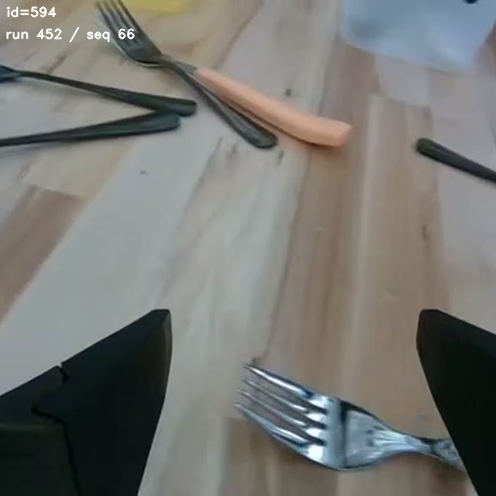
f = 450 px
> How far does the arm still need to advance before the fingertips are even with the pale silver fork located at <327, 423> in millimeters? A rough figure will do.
Counting only the direction the gripper points, the pale silver fork located at <327, 423> is ahead of the jaw tips by 27 mm.
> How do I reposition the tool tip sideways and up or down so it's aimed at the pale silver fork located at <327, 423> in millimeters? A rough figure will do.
The lateral and vertical move bringing the gripper in line with the pale silver fork located at <327, 423> is 14 mm right and 52 mm down.
